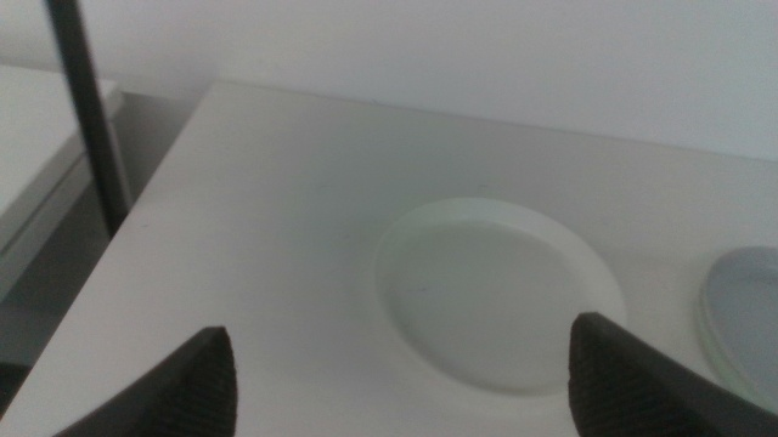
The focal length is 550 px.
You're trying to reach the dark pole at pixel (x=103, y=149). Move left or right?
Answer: left
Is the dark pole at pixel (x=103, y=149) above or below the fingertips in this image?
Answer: above
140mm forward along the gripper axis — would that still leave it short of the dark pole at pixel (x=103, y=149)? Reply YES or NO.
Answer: YES
